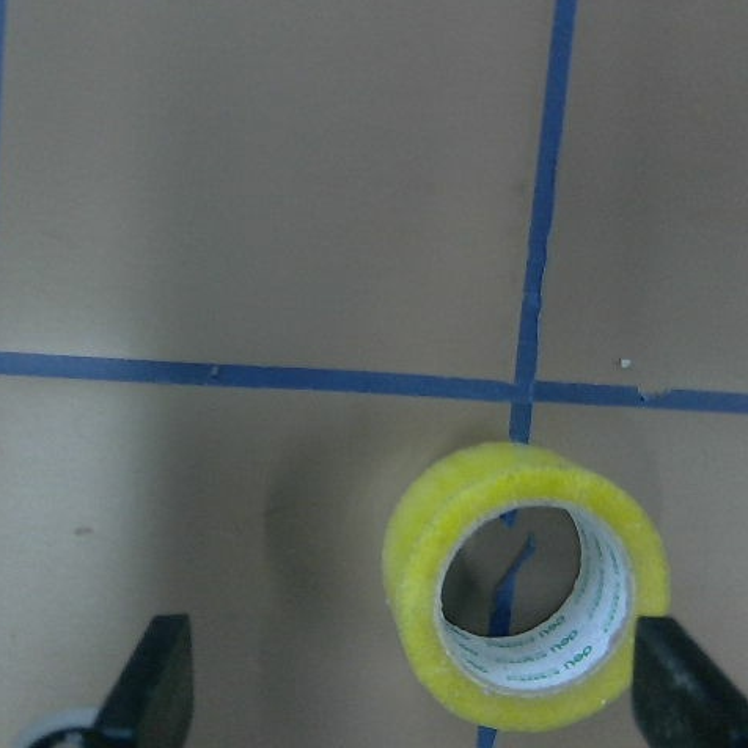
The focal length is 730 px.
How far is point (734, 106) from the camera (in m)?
0.317
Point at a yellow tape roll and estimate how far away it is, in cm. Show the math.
Pixel: (542, 678)
Edge pixels: (452, 711), (579, 467)
Apparent size = sqrt((579 - 452)**2 + (711 - 467)**2) = 275 px
Physical size ~ 10.5 cm
Distance = focal length * physical size / apparent size = 730 * 10.5 / 275 = 27.9 cm
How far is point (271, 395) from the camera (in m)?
0.311
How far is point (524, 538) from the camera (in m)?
0.327
